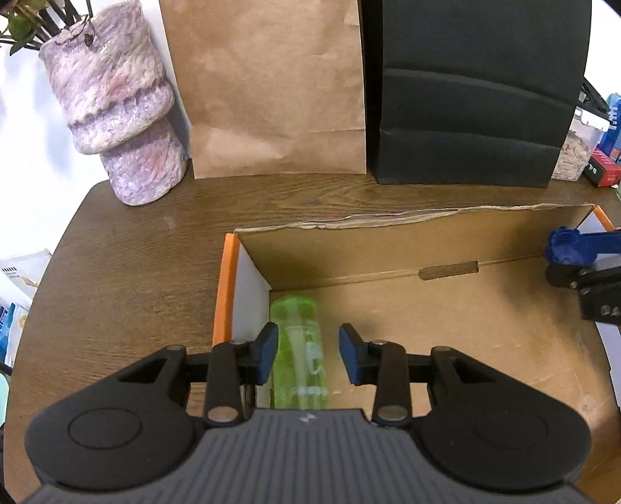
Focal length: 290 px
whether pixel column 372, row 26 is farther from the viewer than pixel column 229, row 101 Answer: No
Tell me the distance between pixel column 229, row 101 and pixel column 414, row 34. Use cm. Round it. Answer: 20 cm
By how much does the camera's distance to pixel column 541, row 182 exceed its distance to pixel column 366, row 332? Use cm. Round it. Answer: 8 cm
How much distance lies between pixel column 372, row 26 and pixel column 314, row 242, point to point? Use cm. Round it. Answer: 20 cm
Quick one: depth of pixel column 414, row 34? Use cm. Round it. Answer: 18 cm
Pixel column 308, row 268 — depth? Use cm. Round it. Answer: 21 cm
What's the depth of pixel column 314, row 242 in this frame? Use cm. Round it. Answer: 19 cm
